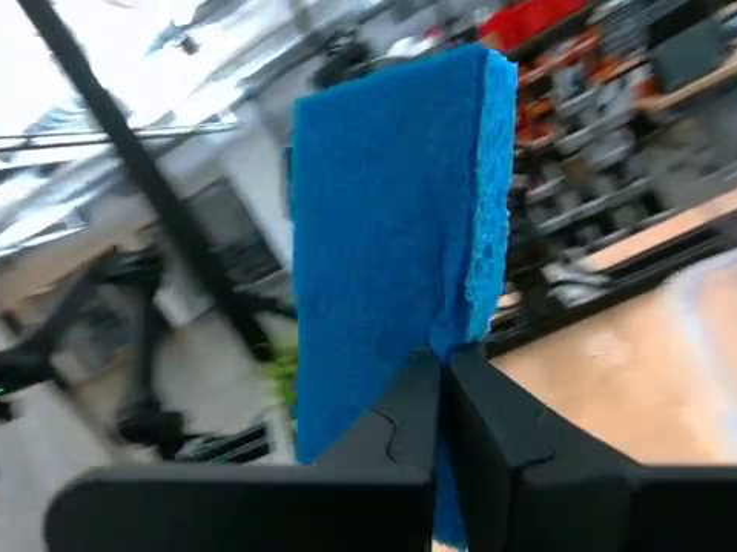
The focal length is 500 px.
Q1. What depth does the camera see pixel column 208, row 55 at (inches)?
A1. 170.0

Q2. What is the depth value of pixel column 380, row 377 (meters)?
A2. 0.115

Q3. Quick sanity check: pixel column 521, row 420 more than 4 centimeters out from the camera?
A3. Yes.

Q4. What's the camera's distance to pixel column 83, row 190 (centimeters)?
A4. 438.2

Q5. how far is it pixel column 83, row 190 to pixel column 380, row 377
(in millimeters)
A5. 4995

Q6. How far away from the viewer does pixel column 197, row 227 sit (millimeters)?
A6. 646

